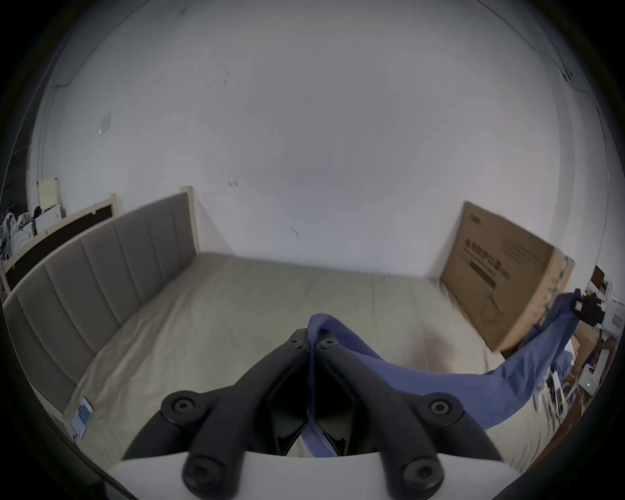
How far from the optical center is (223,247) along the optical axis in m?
0.962

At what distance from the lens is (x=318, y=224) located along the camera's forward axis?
89.7 centimetres

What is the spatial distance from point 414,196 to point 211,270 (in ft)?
3.581

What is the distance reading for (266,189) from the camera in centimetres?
82.6

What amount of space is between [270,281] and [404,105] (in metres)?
1.061

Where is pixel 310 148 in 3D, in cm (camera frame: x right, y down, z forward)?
(-1.0, -45.5, 74.1)

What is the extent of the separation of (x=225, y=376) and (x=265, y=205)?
73.1cm

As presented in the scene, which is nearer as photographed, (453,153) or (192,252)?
(453,153)

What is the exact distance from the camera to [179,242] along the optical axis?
833 mm

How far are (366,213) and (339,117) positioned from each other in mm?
475

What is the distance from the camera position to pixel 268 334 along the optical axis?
56.5cm

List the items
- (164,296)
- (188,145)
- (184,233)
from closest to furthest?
1. (164,296)
2. (188,145)
3. (184,233)

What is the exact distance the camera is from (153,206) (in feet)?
2.145

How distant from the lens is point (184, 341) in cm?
46.0

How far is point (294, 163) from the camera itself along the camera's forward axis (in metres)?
0.772

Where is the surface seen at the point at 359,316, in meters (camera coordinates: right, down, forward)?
(0.185, 0.264, 0.694)

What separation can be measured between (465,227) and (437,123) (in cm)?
54.4

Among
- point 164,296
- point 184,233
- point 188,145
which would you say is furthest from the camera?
point 184,233

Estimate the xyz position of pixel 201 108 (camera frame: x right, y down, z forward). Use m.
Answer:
(-0.561, -0.714, 0.628)

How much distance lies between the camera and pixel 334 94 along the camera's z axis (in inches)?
24.61

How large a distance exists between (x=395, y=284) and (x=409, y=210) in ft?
1.308

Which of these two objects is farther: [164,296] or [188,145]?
[188,145]

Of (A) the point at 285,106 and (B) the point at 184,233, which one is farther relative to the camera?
(B) the point at 184,233
